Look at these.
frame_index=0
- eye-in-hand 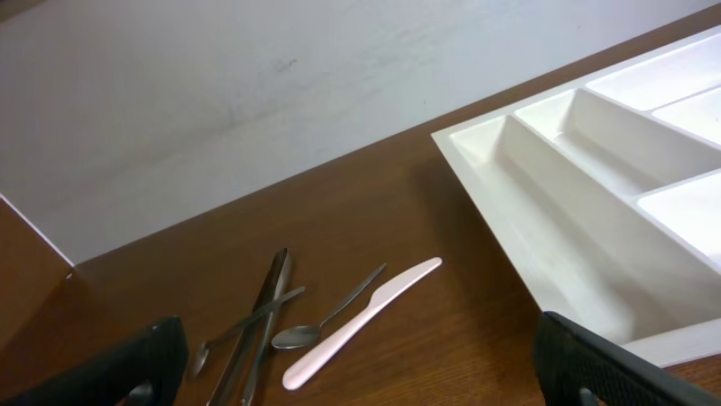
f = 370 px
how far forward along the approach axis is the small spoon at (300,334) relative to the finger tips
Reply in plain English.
The gripper's remaining advance to be level with the small spoon at (300,334) is 176 mm.
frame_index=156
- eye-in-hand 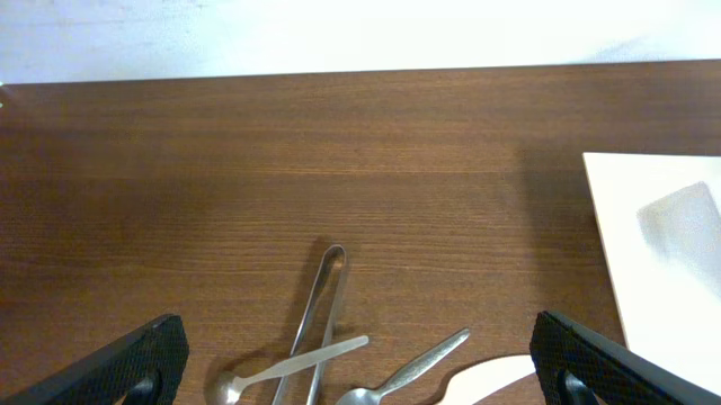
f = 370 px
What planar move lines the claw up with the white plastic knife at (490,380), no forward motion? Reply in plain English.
For the TCP to aim directly at the white plastic knife at (490,380), the required in-plane correction is 100 mm right and 175 mm down.
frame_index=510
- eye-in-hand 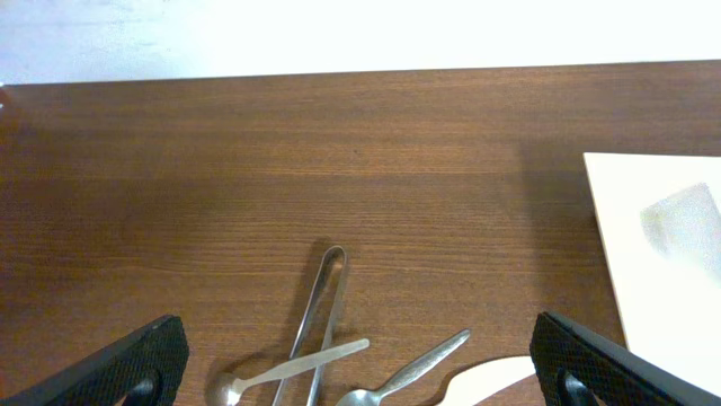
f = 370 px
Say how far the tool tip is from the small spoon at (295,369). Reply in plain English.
Distance from the claw tips to the small spoon at (295,369) is estimated at 212 mm.
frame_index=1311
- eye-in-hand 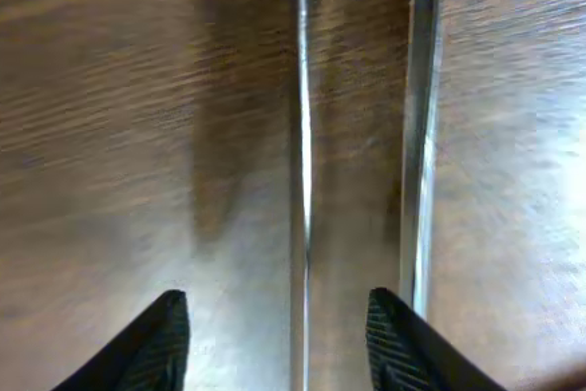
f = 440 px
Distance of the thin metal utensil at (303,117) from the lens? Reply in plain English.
The distance between the camera and the thin metal utensil at (303,117) comes out to 87 mm.
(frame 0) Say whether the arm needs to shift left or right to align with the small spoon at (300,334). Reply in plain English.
To bring the tool in line with the small spoon at (300,334), nudge it left.
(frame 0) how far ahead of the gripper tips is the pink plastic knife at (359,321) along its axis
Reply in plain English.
The approach-axis offset between the TCP and the pink plastic knife at (359,321) is 168 mm.
